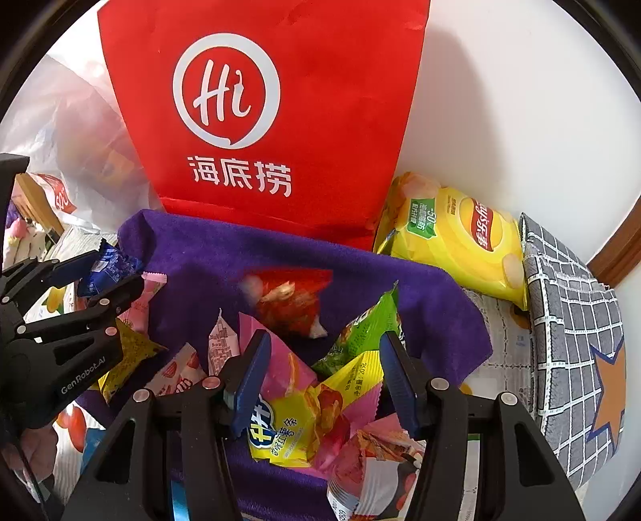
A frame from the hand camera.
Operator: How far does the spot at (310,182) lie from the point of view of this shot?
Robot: I'd estimate 6.2 in.
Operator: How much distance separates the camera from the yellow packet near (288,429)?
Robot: 4.0 in, roughly.
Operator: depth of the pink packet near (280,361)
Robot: It's roughly 4.7 in from the lens.
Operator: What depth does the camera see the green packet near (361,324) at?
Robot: Approximately 6.0 in.
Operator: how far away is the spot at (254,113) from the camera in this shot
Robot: I'd estimate 4.8 in.
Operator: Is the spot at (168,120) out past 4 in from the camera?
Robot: yes
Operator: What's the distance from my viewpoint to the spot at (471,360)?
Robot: 6.5 in or so.
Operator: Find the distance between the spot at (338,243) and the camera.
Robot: The depth is 7.9 in.
